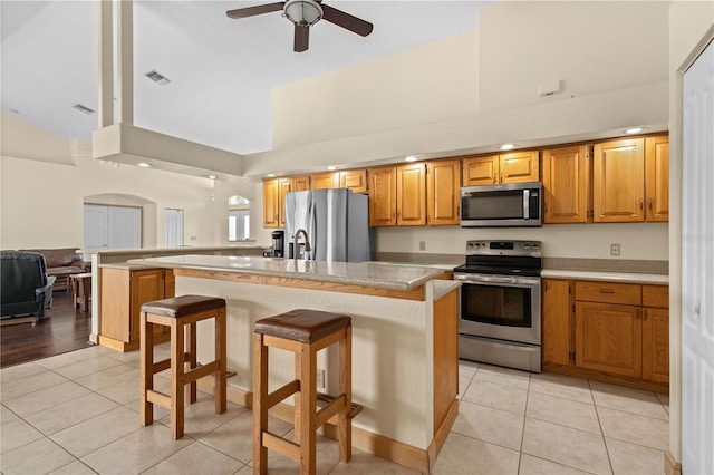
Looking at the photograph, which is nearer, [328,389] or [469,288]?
[328,389]

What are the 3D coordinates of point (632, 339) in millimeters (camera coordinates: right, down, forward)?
(2175, 807, 2648)

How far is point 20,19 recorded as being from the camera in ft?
13.0

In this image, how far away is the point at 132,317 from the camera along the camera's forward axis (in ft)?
11.5

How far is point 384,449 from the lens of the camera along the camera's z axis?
5.98ft

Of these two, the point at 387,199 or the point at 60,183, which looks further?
the point at 60,183

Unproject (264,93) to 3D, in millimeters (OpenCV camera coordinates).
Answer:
(-1414, -2219, 5145)

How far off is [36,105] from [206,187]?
445 centimetres

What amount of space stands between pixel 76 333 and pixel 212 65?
3724 millimetres

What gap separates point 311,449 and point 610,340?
2572 mm

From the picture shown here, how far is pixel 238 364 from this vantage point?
243 cm

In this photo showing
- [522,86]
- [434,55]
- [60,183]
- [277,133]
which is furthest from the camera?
[60,183]

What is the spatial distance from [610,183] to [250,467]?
11.4 ft

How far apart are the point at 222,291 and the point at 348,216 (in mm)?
1828

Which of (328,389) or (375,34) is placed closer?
(328,389)

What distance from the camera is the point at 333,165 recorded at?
418cm

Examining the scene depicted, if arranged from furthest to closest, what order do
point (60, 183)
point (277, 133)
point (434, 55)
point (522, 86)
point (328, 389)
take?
point (60, 183) → point (277, 133) → point (434, 55) → point (522, 86) → point (328, 389)

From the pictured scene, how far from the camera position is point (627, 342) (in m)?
2.67

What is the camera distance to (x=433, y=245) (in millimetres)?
4070

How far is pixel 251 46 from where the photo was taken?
151 inches

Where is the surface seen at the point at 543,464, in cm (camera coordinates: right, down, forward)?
(99, 120, 178)

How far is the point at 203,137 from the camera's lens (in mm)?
6848

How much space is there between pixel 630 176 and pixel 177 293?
3957mm
